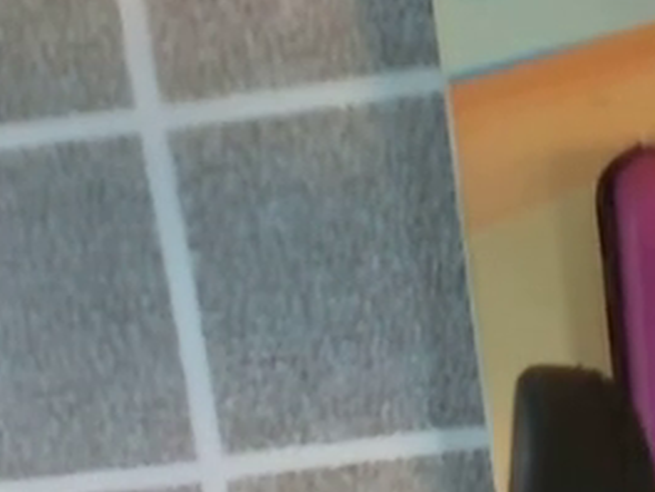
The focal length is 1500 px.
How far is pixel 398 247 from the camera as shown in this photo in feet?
0.512

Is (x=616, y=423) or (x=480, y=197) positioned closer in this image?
(x=616, y=423)

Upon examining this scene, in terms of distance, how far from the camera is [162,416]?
0.164 metres

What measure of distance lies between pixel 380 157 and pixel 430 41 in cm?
1.3

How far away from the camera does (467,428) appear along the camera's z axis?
6.38 inches

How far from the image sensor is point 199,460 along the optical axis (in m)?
0.165

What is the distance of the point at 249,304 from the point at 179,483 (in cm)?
2.2

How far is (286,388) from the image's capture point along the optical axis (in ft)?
0.531

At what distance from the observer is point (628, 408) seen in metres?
0.104

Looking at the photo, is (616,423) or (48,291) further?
(48,291)

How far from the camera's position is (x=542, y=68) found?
5.65 inches

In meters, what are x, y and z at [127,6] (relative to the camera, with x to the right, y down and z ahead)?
(-0.020, -0.024, 0.150)

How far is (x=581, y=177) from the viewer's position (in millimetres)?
147

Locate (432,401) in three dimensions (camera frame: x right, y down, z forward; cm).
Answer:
(1.1, 1.6, 16.1)

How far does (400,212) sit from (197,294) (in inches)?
0.92

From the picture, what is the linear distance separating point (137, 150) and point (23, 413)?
3.3cm

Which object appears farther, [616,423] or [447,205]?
[447,205]

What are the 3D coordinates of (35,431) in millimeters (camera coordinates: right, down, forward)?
(-32, 20, 165)

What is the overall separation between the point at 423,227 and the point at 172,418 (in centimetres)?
3.5

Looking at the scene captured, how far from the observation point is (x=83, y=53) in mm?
152
